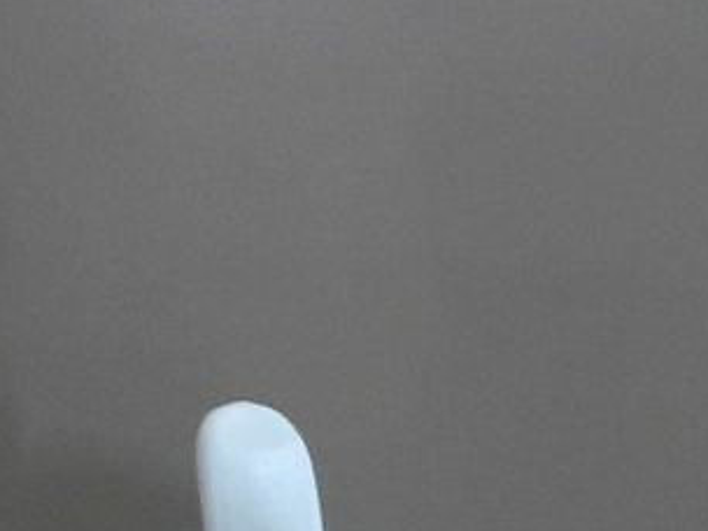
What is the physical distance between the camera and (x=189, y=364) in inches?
9.56

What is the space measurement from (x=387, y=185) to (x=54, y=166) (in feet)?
0.269

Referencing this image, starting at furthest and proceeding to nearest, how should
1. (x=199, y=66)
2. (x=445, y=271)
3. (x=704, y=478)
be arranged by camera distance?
1. (x=704, y=478)
2. (x=445, y=271)
3. (x=199, y=66)

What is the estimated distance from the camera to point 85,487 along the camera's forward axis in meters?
0.230

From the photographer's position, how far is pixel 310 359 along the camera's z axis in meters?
0.255

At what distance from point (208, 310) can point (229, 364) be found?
0.043ft

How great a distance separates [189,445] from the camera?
241mm

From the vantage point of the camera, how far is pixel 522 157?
0.939 feet

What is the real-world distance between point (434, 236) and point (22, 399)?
0.353ft

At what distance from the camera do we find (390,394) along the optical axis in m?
0.263

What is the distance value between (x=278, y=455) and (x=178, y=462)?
0.085 metres

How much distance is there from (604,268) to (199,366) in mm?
112

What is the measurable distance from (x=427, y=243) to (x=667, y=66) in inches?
3.59

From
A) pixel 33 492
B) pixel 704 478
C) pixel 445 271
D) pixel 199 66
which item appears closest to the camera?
pixel 33 492

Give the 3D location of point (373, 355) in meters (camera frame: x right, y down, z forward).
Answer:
(0.004, 0.021, 0.262)

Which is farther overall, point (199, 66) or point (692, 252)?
point (692, 252)

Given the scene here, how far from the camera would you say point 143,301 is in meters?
0.240

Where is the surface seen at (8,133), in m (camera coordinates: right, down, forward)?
(-0.076, -0.029, 0.230)

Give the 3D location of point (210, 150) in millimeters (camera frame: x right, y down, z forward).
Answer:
(-33, -27, 250)

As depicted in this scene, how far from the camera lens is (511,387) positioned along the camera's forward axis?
0.909 feet

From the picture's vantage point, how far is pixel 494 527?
27.1 centimetres

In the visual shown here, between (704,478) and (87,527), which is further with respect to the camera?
(704,478)
